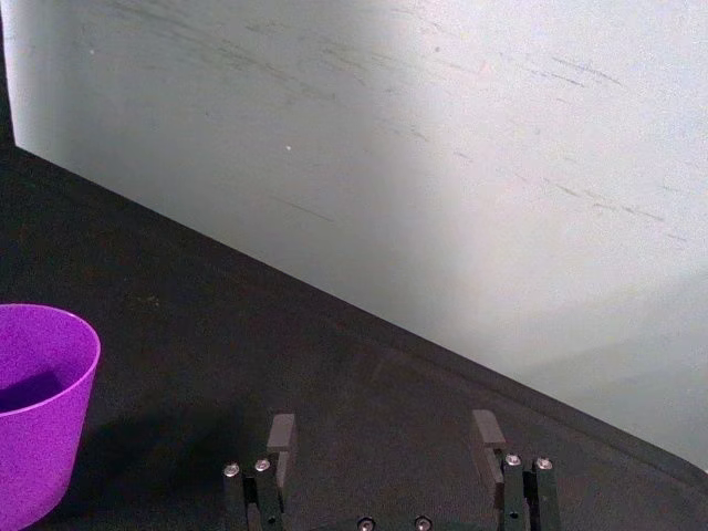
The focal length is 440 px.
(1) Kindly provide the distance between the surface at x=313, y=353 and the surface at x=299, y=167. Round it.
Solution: About 43 cm, straight-line.
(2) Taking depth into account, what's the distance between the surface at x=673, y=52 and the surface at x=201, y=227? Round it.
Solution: Roughly 75 cm in a straight line.
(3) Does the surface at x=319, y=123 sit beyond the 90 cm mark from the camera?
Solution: no
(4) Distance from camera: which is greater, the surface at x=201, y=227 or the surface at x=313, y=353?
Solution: That's the surface at x=201, y=227.
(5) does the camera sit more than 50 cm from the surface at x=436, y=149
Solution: yes
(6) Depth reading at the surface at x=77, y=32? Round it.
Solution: About 76 cm from the camera.
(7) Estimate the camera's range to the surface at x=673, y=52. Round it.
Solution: About 51 cm from the camera.
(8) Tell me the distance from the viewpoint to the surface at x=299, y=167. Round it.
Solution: I'd say 71 cm.
